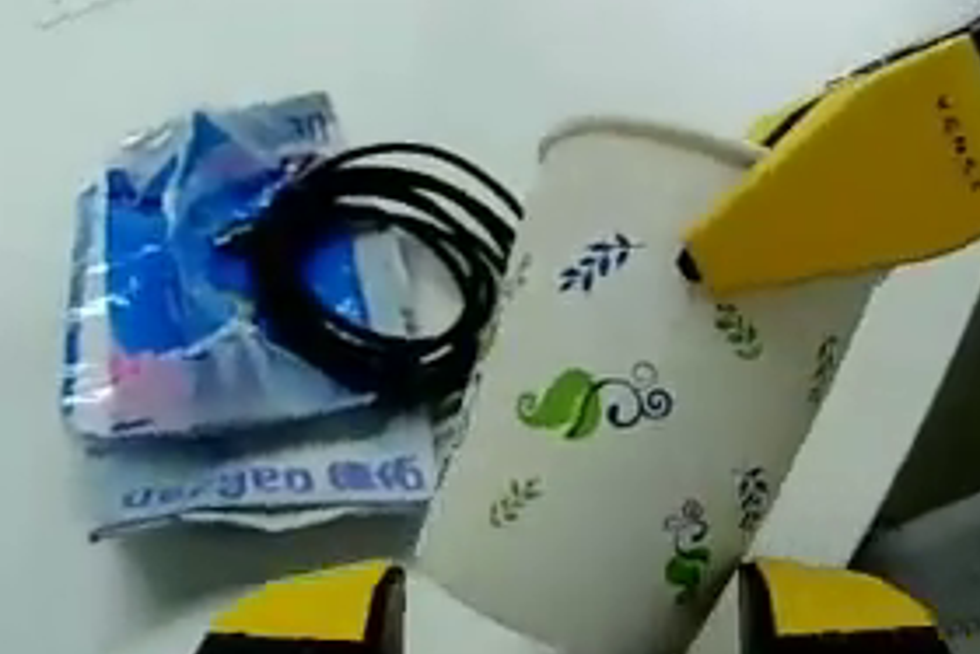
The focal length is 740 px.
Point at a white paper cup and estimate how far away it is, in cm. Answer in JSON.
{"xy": [635, 414], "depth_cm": 10.4}
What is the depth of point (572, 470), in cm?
10.5
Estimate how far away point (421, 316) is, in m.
0.271
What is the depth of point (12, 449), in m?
0.194
